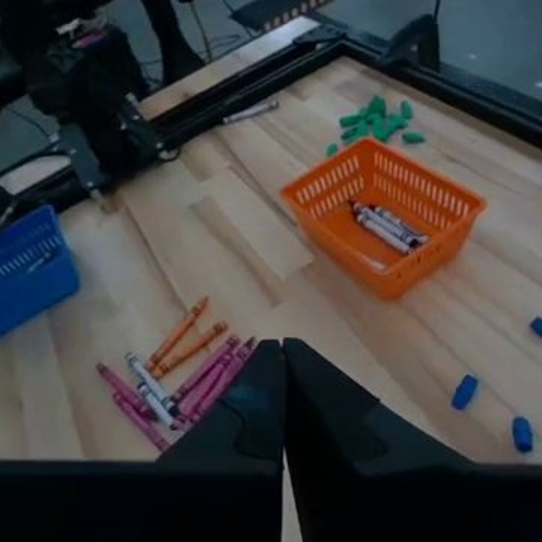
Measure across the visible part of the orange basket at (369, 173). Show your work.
Actual span ≈ 15.1 cm
Edge pixels: (327, 161), (446, 260)
Span in the image = sqrt((446 - 327)^2 + (260 - 161)^2) = 155 px
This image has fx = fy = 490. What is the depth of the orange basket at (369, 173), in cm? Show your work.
Depth = focal length * actual span / span in the image = 490 * 15.1 / 155 = 47.7 cm
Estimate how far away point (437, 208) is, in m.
0.45
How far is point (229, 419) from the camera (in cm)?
6.8
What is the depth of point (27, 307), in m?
0.54
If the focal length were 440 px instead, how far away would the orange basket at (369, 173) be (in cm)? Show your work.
Depth = focal length * actual span / span in the image = 440 * 15.1 / 155 = 42.9 cm
